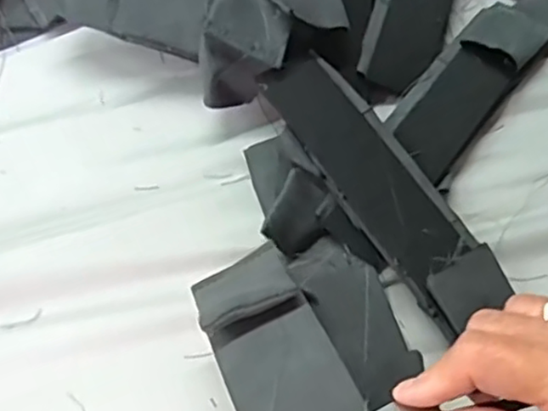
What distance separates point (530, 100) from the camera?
41.1cm

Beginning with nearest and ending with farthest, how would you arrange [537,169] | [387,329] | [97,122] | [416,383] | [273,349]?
[416,383] < [273,349] < [387,329] < [537,169] < [97,122]

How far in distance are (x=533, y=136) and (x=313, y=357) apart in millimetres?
217

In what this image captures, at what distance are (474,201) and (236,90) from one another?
154 mm

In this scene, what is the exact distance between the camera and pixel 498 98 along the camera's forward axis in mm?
404

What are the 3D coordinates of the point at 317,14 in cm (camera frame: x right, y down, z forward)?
(2.6, -11.2, 40.1)

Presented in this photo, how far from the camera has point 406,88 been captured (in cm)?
41.3

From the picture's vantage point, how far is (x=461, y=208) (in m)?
0.385

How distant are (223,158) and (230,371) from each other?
0.167 m

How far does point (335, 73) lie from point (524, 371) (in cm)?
23.1

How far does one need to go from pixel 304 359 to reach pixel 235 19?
8.15 inches

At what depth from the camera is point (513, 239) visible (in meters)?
0.369

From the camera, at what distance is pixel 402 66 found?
0.418 m

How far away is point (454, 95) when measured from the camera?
15.72 inches

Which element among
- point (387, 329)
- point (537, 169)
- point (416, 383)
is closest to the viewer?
point (416, 383)

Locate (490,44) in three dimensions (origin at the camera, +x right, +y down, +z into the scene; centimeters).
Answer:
(13.1, -9.8, 40.1)

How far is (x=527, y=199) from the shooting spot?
379mm

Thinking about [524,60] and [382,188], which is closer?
[382,188]

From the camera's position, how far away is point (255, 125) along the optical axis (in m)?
0.433

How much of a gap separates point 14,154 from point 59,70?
6.3 cm

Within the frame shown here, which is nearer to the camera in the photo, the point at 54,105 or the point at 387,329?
the point at 387,329

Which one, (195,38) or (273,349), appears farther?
(195,38)

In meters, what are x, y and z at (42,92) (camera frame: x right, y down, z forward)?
(-0.144, -0.071, 0.460)
